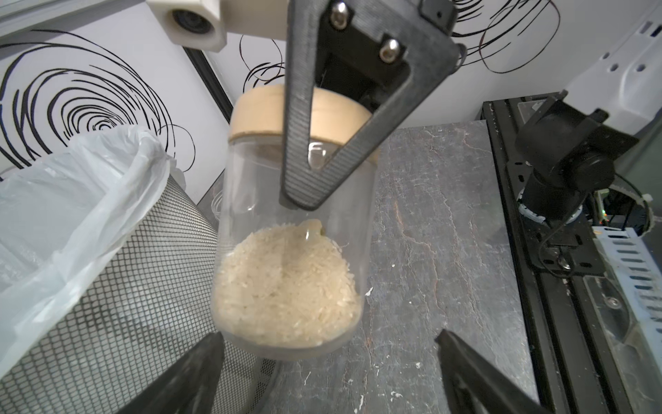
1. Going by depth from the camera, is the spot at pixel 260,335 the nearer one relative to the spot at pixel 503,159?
Yep.
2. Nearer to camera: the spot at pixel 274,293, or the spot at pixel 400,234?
That's the spot at pixel 274,293.
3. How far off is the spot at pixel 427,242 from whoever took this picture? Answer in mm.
It's roughly 375 millimetres from the lens.
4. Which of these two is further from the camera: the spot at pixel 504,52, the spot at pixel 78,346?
The farther one is the spot at pixel 504,52.
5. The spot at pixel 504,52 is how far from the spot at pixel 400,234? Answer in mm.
412 millimetres
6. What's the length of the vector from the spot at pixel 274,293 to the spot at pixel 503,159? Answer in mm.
The distance is about 500 millimetres.
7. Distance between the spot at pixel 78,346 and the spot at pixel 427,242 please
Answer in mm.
It's about 389 millimetres.
